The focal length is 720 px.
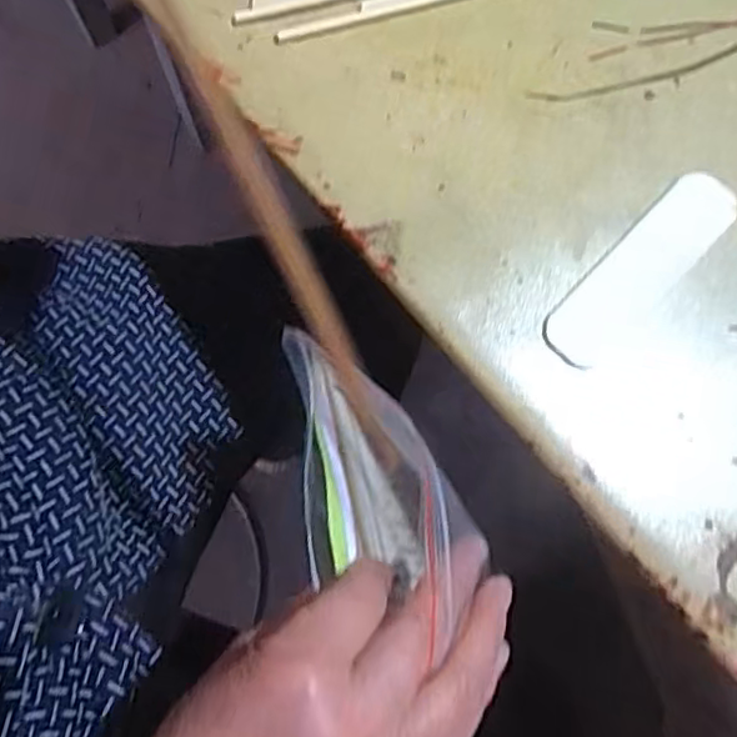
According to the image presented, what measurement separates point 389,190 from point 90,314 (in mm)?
251

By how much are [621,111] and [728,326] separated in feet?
0.345

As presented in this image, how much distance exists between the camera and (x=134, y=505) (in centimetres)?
44.4

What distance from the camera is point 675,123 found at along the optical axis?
1.039ft

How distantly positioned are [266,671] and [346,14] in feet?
0.897

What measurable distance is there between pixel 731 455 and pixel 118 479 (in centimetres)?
33.0

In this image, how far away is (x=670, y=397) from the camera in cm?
29.1

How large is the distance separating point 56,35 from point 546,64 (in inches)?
43.24

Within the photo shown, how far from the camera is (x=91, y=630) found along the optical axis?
371 mm

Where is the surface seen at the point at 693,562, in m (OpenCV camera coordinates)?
(0.116, 0.065, 0.280)

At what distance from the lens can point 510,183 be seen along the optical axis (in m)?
0.309

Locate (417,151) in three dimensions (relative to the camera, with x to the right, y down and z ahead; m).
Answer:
(0.022, -0.099, 0.308)

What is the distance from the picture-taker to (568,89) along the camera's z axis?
1.043 feet

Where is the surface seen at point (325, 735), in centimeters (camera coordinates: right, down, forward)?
(-1.4, 10.8, 24.1)

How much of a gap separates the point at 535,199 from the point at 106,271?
0.305m

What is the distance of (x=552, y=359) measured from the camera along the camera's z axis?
293 millimetres

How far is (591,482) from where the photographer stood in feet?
0.936

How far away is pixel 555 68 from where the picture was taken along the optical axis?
32.0 cm
